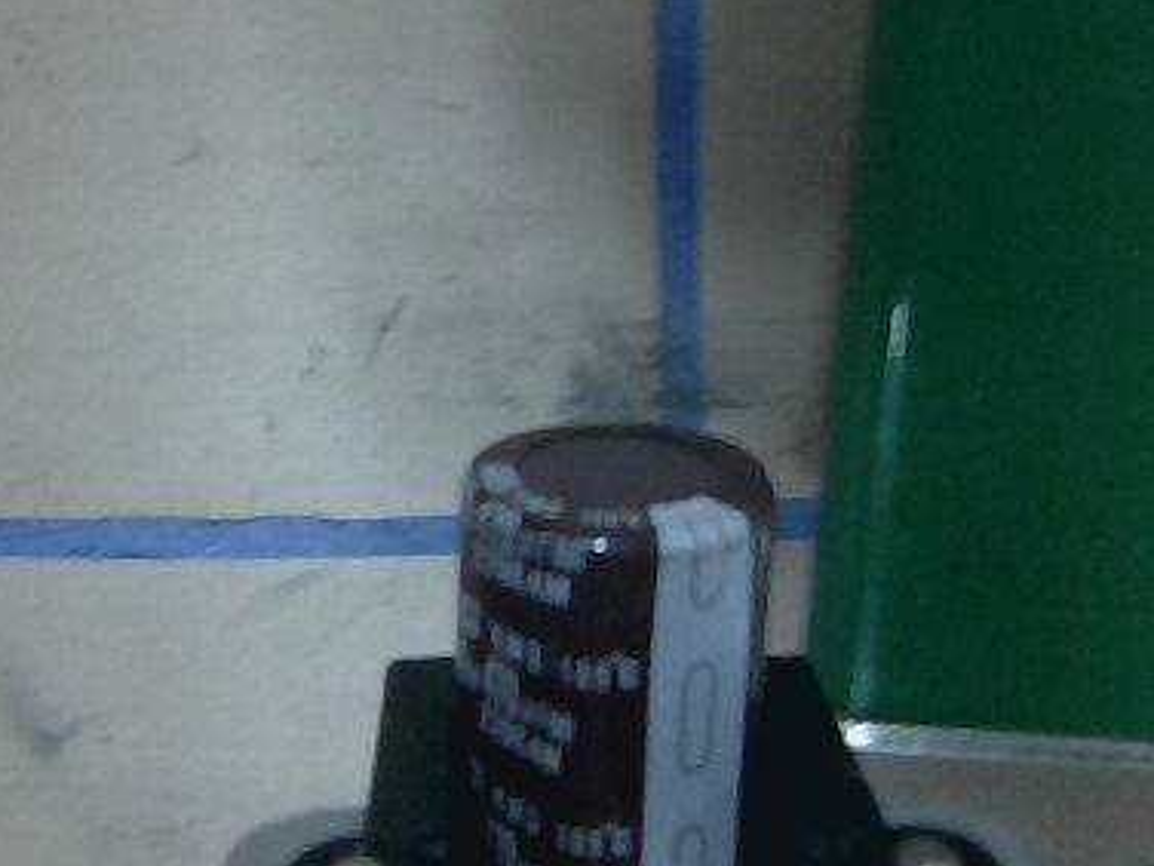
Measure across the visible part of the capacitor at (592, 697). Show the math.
True size ≈ 2.9 cm
Opposite edges: (461, 697), (756, 697)
Apparent size = 756 - 461 = 295 px
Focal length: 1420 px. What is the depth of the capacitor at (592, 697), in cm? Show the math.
Distance = focal length × true size / apparent size = 1420 × 2.9 / 295 = 14.0 cm
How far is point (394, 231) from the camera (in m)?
0.334
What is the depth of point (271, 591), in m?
0.352
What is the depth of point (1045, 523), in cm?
26.3
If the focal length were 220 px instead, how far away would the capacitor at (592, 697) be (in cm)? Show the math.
Distance = focal length × true size / apparent size = 220 × 2.9 / 295 = 2.2 cm
